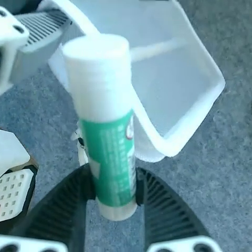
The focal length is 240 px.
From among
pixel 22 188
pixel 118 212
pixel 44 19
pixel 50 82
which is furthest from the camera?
pixel 50 82

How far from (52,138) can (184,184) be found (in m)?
0.176

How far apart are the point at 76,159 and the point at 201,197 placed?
0.162 meters

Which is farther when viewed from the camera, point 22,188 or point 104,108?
point 22,188

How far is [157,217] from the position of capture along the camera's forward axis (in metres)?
0.090

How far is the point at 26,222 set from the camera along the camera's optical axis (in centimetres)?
8.4

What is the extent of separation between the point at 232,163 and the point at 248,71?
121 millimetres

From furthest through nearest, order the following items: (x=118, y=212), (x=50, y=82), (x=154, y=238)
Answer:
1. (x=50, y=82)
2. (x=118, y=212)
3. (x=154, y=238)

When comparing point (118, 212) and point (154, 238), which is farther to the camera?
point (118, 212)

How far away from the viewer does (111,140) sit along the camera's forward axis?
93 millimetres

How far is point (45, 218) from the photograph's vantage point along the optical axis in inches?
3.41

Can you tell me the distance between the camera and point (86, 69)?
0.254ft

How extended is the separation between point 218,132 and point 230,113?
0.029 meters

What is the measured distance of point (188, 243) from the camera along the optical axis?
0.077m

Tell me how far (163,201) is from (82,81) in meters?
0.059

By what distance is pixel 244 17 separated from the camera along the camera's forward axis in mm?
318

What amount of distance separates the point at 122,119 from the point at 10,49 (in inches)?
2.39

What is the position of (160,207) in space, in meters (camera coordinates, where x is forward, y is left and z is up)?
(0.096, -0.014, -0.033)

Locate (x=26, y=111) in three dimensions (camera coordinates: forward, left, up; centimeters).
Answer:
(31.2, 13.0, 2.0)

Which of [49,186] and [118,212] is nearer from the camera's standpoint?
[118,212]

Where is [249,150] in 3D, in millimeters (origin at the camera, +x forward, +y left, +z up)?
(295, -154, -30)

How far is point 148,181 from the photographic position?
0.114m

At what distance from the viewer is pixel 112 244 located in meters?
0.284
